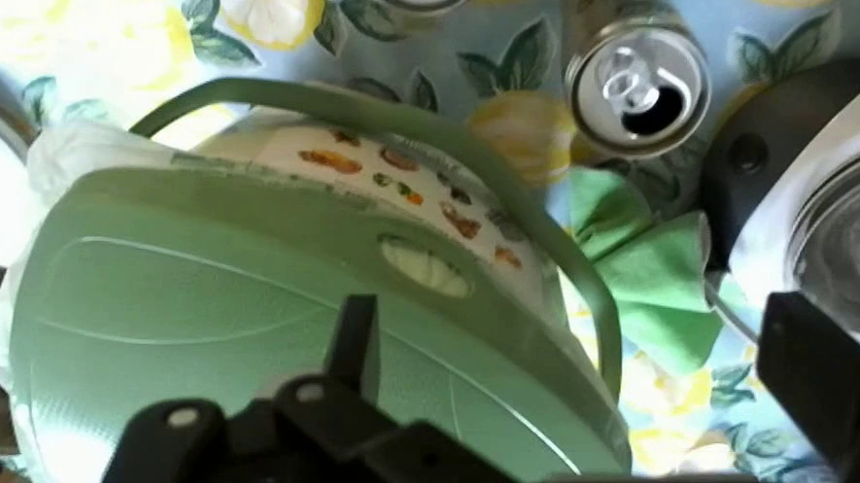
To grasp the lid at (640, 77), the gripper must open about 2.0in.
The distance from the green cloth at (649, 257) to the lid at (640, 77) is 7.6in.
